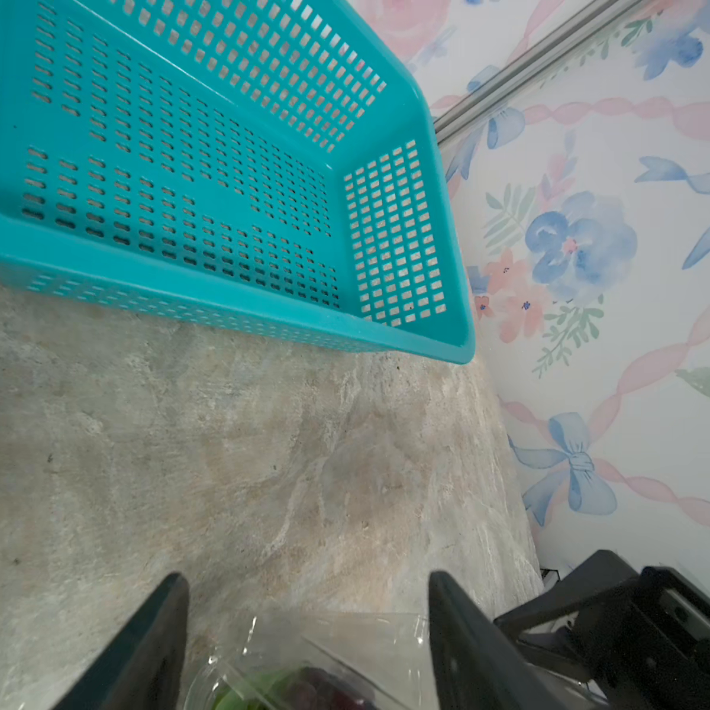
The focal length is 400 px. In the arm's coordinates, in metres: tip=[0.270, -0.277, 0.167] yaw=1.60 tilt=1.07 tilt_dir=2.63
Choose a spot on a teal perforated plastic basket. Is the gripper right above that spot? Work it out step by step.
Teal perforated plastic basket: at (178, 158)
Where the gripper would land: (98, 559)
Error right in the picture ≈ 0.005 m
Error up in the picture ≈ 0.247 m
Picture right, in the arm's axes = (cos(yaw), sin(yaw)) = (cos(1.60), sin(1.60)) = (-0.029, 1.000)
Picture up, in the arm's axes = (-sin(yaw), cos(yaw)) = (-1.000, -0.029)
Move = error right * picture right + error up * picture up = 0.005 * (-0.029, 1.000) + 0.247 * (-1.000, -0.029) = (-0.247, -0.002) m
Goal = tip + move = (0.270, -0.277) + (-0.247, -0.002) = (0.023, -0.279) m
Distance to move = sqrt((-0.247)^2 + (-0.002)^2) = 0.247 m
Lined up (within 0.02 m)? 0.247 >= 0.02, so no
